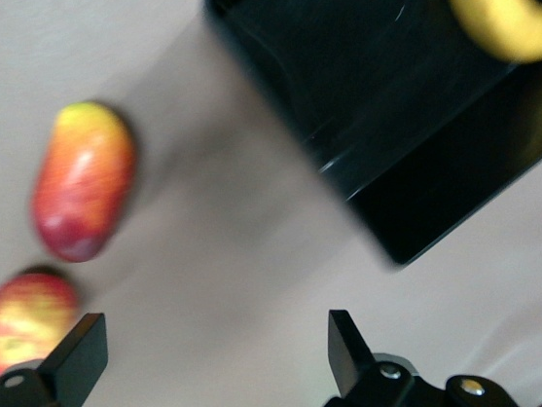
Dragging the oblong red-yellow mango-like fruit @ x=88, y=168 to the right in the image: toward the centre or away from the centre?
toward the centre
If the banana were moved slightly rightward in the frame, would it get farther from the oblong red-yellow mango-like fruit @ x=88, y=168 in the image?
yes
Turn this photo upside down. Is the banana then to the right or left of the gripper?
left
